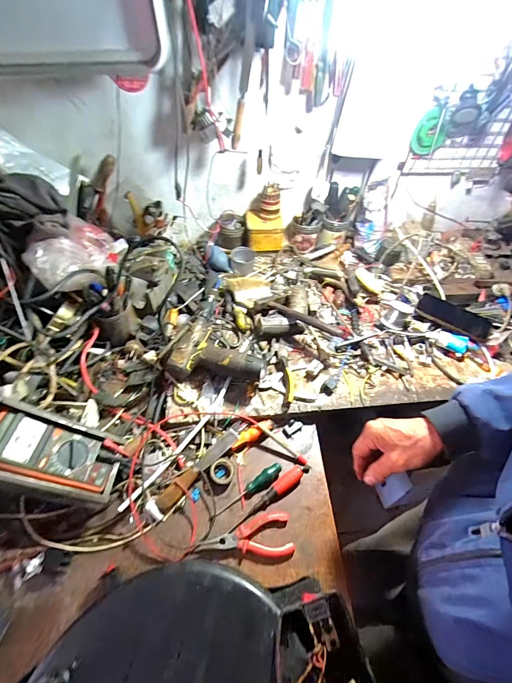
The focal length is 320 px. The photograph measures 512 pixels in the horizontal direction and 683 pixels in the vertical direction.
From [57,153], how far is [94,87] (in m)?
0.201

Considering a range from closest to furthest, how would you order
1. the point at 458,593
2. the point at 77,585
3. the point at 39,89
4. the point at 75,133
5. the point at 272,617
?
the point at 458,593
the point at 272,617
the point at 77,585
the point at 39,89
the point at 75,133

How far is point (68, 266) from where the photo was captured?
58.4 cm

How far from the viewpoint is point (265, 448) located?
23.34 inches

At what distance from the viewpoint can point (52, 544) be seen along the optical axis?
47.3 cm

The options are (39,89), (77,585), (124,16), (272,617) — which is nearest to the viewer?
(272,617)

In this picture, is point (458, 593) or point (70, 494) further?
point (70, 494)

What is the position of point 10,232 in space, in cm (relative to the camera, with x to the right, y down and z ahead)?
(-46.9, -20.8, 61.2)

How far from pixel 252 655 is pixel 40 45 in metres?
1.080

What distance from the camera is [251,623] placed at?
0.364 metres

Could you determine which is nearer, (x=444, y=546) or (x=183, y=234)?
(x=444, y=546)

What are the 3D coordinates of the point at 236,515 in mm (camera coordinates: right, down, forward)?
(-31, 282, 520)

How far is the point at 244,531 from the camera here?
496 millimetres

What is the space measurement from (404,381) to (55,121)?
926mm

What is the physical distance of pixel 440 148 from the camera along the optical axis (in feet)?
2.567

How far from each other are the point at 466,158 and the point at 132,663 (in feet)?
3.815

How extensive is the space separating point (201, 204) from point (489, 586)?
900 mm

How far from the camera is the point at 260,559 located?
1.595 ft

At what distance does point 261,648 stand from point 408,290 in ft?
2.458

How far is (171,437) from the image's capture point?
1.900 feet

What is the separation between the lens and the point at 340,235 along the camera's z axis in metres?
0.860

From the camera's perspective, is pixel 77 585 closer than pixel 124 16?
Yes

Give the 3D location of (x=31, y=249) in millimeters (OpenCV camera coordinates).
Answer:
(-419, -172, 598)
